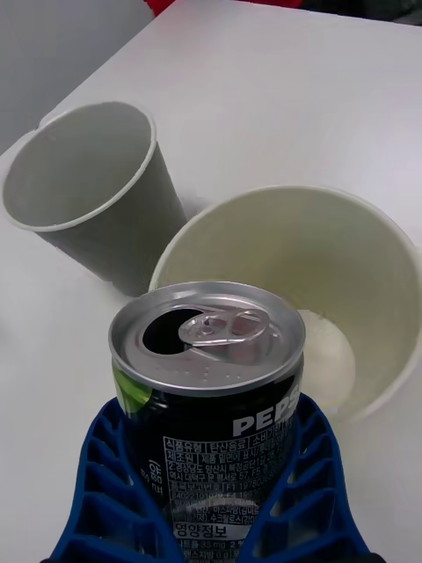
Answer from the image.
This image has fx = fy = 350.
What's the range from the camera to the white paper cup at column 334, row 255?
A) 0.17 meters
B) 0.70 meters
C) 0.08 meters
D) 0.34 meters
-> D
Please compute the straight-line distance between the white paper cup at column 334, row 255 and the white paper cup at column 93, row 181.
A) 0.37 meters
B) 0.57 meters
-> A
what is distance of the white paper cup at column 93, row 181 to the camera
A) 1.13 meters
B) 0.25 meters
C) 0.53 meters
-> C
